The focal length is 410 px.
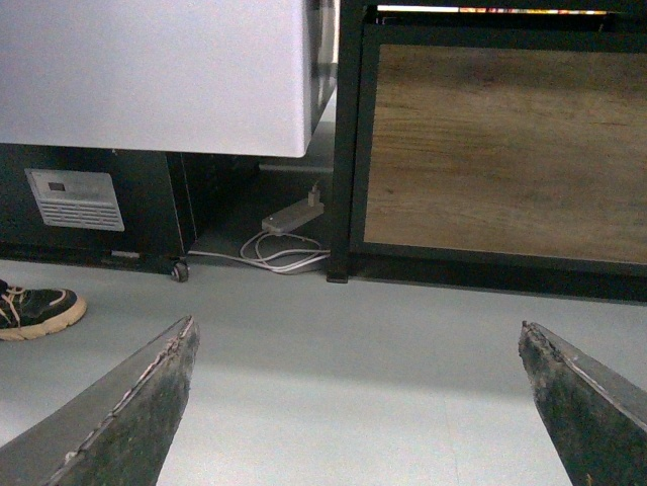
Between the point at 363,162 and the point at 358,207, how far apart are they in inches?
4.06

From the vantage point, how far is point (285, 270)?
97.1cm

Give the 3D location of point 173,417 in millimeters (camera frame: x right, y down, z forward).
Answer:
(-32, 37, 87)

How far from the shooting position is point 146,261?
1003 mm

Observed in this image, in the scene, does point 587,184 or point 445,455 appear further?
point 587,184

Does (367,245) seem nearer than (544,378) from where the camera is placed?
No

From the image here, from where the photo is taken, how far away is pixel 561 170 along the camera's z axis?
820 millimetres

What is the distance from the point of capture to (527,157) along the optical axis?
0.813 meters

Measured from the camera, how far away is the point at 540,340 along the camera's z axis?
0.092 m

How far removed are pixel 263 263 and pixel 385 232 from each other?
308 millimetres

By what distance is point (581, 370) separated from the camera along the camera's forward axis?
0.260 feet

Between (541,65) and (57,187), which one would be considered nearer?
(541,65)

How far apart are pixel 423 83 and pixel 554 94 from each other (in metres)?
0.244

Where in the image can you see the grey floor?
[304,354]

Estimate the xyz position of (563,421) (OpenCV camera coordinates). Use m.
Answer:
(0.051, 0.037, 0.084)

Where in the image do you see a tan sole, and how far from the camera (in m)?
[36, 329], 0.819 m

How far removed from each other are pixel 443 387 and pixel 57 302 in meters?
0.806

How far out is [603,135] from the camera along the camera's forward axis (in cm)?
77.3

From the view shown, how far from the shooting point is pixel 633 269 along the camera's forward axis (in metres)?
0.910
